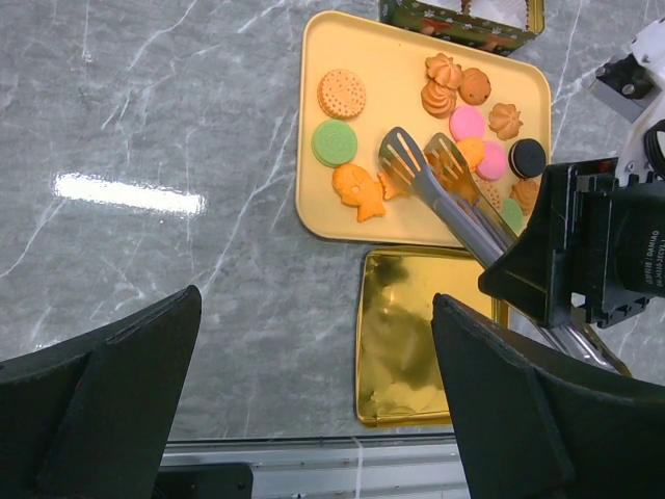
<question>If a marble started at the pink disc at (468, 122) and rolled straight toward the right edge of the photo, would it cross the photo's centre line?</question>
<answer>no</answer>
<question>From the camera's view, to which side is the pink disc displaced from the gripper, left or right?</question>
<answer>right</answer>
